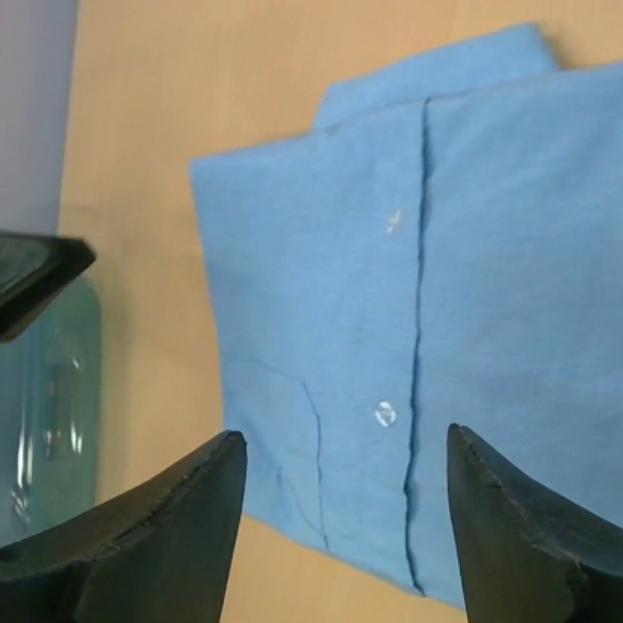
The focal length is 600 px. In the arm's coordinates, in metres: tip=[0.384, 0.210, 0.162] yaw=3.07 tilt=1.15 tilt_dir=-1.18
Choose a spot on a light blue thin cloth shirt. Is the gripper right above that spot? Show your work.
Light blue thin cloth shirt: pixel (495, 260)
Spot straight below the gripper: (540, 430)
Gap right in the image ≈ -0.015 m
Gap up in the image ≈ 0.064 m
Image right, in the arm's axes = (cos(yaw), sin(yaw)) = (cos(3.07), sin(3.07)) = (-0.997, 0.072)
Image up, in the arm's axes = (-sin(yaw), cos(yaw)) = (-0.072, -0.997)
Move = gap right * image right + gap up * image up = -0.015 * (-0.997, 0.072) + 0.064 * (-0.072, -0.997) = (0.010, -0.065) m
Target = tip + move = (0.384, 0.210) + (0.010, -0.065) = (0.394, 0.145) m
Length of the move = sqrt(0.010^2 + (-0.065)^2) = 0.066 m
Lined up (within 0.02 m)? 0.066 >= 0.02, so no
